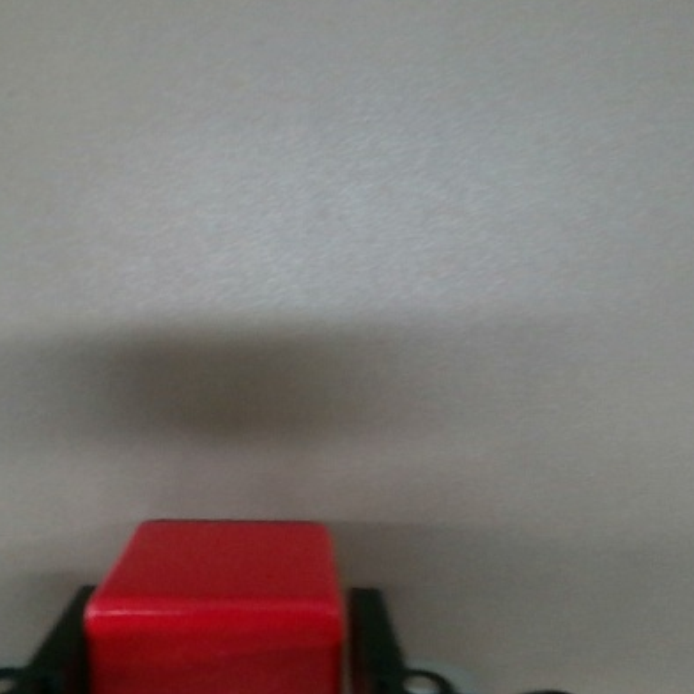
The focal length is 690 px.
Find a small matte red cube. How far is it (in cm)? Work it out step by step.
Pixel: (215, 622)
Edges: (91, 650), (340, 650)
Size in the image = 340 - 91 = 249 px
Actual size ≈ 4.9 cm
Depth = focal length * actual size / size in the image = 690 * 4.9 / 249 = 13.6 cm
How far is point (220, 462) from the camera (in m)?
0.176
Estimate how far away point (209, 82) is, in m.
0.167
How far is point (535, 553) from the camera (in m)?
0.177
